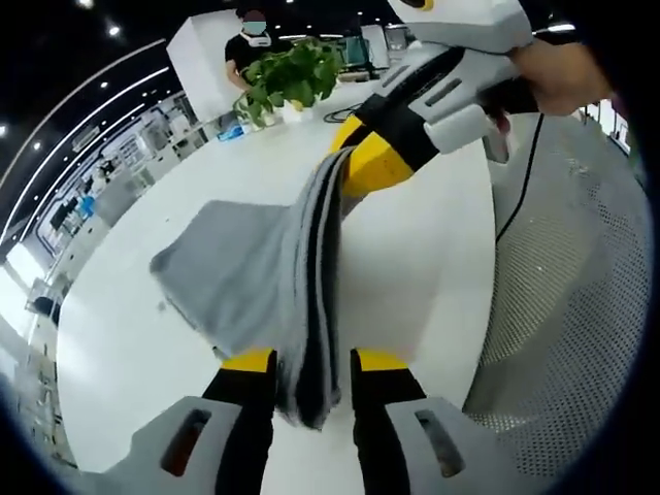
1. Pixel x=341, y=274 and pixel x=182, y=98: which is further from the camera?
Pixel x=182, y=98.
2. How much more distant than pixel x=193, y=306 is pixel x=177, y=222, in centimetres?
18.0 cm.
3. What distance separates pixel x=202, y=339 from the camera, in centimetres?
19.7 cm.
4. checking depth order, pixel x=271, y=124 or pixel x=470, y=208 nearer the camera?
Pixel x=470, y=208.
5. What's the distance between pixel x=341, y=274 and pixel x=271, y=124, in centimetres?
72.6 cm.
